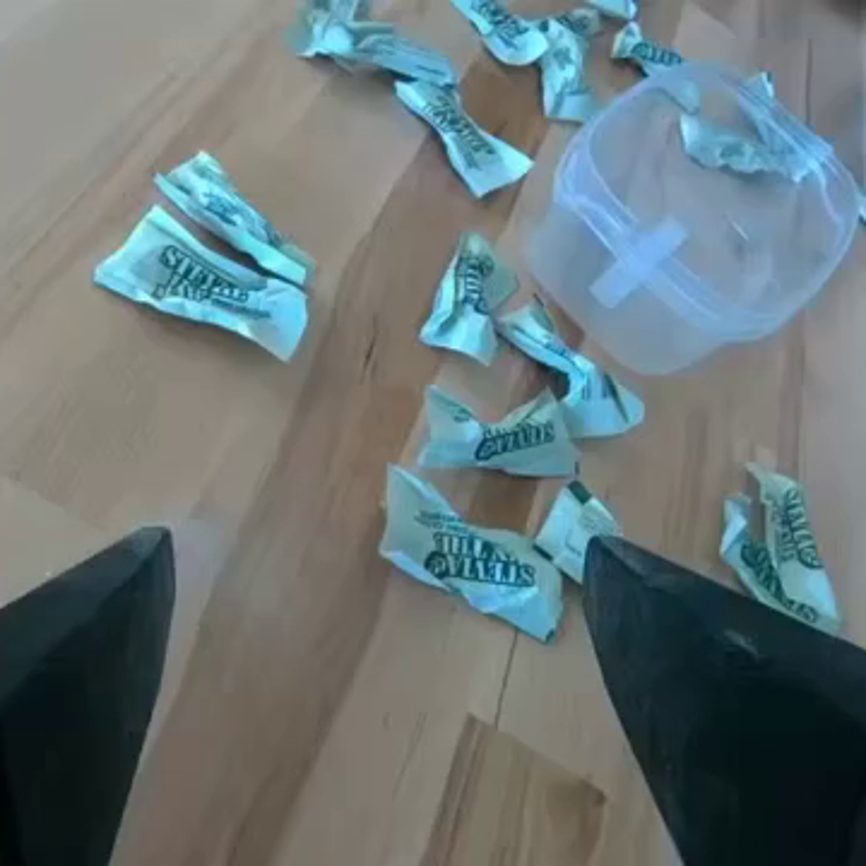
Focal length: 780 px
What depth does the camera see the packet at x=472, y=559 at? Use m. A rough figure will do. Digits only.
0.22
